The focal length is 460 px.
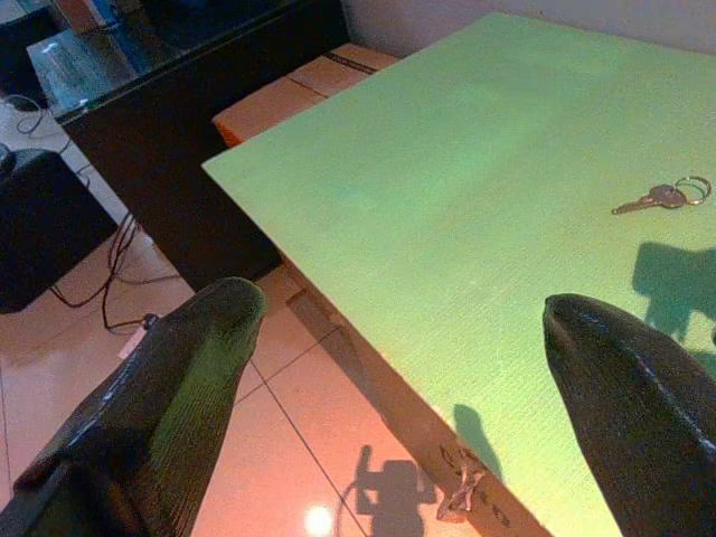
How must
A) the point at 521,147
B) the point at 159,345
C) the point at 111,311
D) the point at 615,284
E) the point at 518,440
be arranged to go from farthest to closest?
1. the point at 111,311
2. the point at 521,147
3. the point at 615,284
4. the point at 518,440
5. the point at 159,345

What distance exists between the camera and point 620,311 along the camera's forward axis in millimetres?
85

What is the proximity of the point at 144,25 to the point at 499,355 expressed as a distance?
3.138ft

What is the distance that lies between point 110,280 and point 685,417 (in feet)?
4.565

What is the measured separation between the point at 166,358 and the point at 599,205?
0.355 meters

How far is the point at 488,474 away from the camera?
25.4 centimetres

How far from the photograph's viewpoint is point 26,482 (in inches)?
2.15

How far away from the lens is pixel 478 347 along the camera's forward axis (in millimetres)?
289

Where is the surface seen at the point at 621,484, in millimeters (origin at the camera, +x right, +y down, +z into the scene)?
(42, 35, 74)

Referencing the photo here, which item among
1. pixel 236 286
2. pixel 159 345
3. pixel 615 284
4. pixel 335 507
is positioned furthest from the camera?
pixel 335 507

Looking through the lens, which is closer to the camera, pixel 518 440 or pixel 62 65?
pixel 518 440

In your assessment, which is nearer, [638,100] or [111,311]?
[638,100]

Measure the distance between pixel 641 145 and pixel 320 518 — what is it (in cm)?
71.8

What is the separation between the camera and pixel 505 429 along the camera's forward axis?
254mm

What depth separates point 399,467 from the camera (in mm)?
797

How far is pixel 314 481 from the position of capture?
2.629 ft

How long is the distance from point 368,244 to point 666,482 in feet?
1.007

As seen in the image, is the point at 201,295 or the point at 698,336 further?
the point at 698,336

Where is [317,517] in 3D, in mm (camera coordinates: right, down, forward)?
(-75, 417, 767)

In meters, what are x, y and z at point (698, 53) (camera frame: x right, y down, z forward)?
(0.336, -0.216, 0.452)

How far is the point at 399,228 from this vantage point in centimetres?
37.0

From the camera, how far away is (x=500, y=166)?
1.306 ft

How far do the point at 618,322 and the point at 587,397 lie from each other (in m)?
0.015
